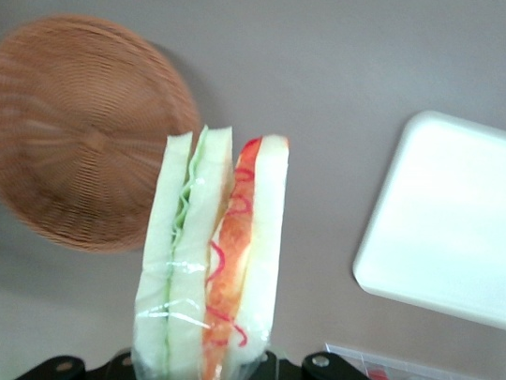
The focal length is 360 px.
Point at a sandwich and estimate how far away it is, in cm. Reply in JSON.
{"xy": [210, 276], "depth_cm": 10.6}
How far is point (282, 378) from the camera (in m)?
0.11
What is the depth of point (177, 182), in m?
0.13
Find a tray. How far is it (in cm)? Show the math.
Location: (467, 220)
Edge pixels: (449, 315), (499, 130)
Size in pixels = sqrt((499 - 449)^2 + (315 - 130)^2) = 192 px
Real size ≈ 28.0 cm
Depth = focal length * real size / size in pixels = 360 * 28.0 / 192 = 52.5 cm
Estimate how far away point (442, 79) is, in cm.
46.7
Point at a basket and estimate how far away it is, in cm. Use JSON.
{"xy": [75, 130], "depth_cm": 49.4}
